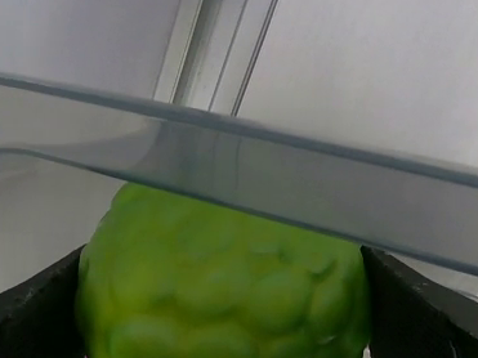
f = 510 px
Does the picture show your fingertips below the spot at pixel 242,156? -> yes
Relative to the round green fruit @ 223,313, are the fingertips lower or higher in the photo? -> higher
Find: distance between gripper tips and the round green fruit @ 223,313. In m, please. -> 0.050 meters
